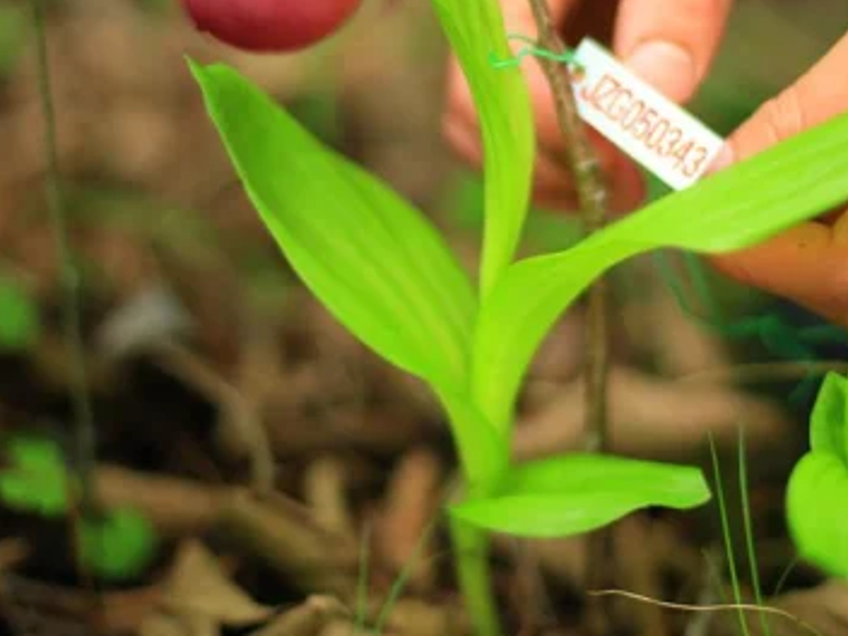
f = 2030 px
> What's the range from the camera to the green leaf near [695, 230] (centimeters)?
52.1 cm.
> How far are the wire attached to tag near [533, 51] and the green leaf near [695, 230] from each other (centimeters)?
8.3 cm.
